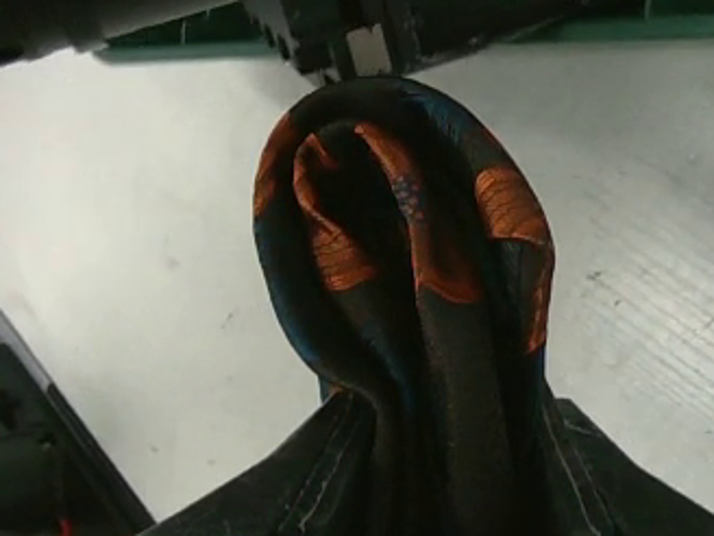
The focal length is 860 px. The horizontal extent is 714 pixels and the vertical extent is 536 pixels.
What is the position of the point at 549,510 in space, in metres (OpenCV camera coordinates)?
(0.020, 0.025, 0.086)

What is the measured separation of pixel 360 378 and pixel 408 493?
29 mm

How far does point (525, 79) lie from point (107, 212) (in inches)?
11.35

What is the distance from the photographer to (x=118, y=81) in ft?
1.604

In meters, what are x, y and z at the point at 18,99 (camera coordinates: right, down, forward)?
(-0.215, -0.108, 0.572)

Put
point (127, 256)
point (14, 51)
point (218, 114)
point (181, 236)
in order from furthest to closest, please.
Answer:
point (127, 256)
point (181, 236)
point (218, 114)
point (14, 51)

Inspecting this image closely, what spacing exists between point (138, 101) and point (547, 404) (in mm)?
403

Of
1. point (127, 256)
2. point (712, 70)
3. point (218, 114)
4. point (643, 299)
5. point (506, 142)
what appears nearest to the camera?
point (712, 70)

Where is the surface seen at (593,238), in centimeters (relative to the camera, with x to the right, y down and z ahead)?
(8.1, -1.0, 28.8)

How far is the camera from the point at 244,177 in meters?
0.417

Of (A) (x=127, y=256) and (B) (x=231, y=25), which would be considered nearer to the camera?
(B) (x=231, y=25)

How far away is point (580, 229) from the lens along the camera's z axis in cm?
29.2

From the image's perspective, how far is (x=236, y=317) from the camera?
0.430 m

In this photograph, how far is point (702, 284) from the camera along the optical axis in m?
0.262

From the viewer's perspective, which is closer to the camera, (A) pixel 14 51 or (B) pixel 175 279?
(A) pixel 14 51

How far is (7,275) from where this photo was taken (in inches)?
23.61

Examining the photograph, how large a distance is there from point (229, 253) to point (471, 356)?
1.073 ft

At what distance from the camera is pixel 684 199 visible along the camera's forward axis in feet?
0.867

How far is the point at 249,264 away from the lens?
16.55 inches

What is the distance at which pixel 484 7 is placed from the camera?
0.614 feet

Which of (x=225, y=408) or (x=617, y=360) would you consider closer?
(x=617, y=360)

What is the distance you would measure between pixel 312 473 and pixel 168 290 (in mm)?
381

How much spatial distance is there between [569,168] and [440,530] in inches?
8.03
